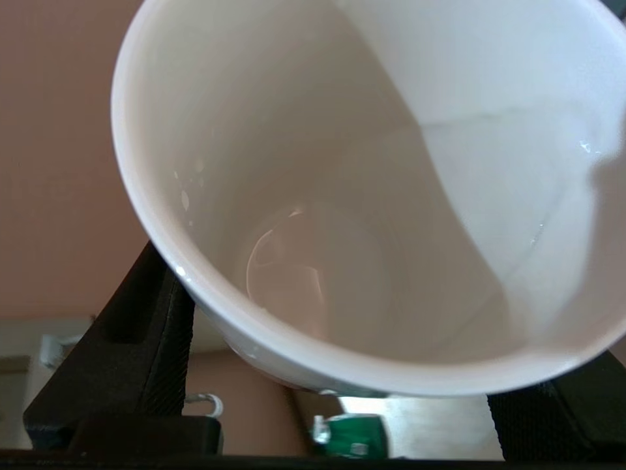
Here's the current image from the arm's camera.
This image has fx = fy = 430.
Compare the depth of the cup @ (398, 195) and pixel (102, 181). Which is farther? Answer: Looking at the cup @ (398, 195) and pixel (102, 181), the one further back is pixel (102, 181).
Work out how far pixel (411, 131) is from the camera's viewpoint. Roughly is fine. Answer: From where the picture was taken, pixel (411, 131) is about 12 centimeters away.
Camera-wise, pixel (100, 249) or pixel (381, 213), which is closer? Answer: When pixel (100, 249) and pixel (381, 213) are compared by distance to the camera, the closer is pixel (381, 213).
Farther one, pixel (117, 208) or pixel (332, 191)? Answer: As for pixel (117, 208) and pixel (332, 191), the farther away is pixel (117, 208).
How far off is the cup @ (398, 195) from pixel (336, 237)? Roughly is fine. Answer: The real-world distance between pixel (336, 237) and the cup @ (398, 195) is approximately 3 centimeters.
